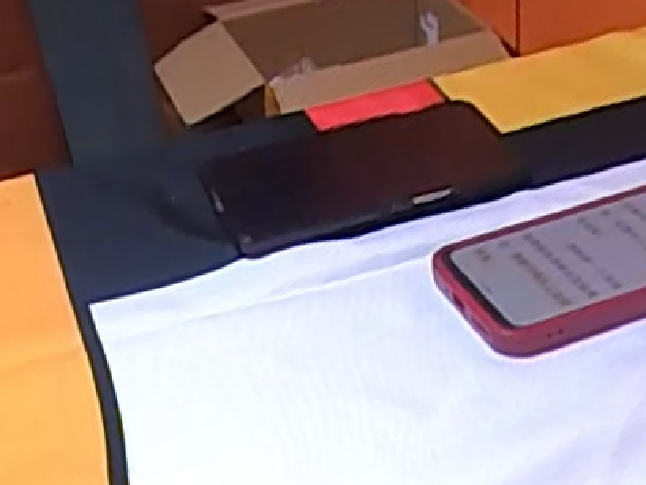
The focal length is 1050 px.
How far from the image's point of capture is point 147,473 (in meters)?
0.384

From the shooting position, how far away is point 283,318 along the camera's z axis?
1.610 feet

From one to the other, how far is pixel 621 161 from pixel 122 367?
0.288 metres

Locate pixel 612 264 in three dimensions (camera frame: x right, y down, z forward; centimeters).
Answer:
(13.0, 1.0, 47.5)

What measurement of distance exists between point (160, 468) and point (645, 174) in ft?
0.985

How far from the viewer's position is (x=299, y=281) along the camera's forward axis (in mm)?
515

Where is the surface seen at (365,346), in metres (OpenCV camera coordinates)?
(0.019, 0.045, 0.461)

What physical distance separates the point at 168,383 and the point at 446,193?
0.185m

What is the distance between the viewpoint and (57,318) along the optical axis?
0.501 meters

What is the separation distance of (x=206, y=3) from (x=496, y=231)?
36.30 inches

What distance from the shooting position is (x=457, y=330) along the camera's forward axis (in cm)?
45.9

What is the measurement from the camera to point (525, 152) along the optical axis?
0.581m

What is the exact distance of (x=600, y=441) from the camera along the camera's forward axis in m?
0.395

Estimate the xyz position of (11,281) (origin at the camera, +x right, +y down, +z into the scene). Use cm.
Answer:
(-15.8, 2.0, 53.6)

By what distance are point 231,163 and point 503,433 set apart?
0.237 meters

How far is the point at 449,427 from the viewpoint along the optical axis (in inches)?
16.25

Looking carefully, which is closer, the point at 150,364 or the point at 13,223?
the point at 150,364

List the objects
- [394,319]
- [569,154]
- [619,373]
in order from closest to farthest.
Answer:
[619,373] < [394,319] < [569,154]

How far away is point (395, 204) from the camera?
0.540 m

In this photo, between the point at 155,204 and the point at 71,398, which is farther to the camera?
the point at 155,204

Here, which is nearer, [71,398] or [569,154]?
[71,398]

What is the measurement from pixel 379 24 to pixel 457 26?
0.463ft

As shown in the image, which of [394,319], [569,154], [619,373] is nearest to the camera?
[619,373]
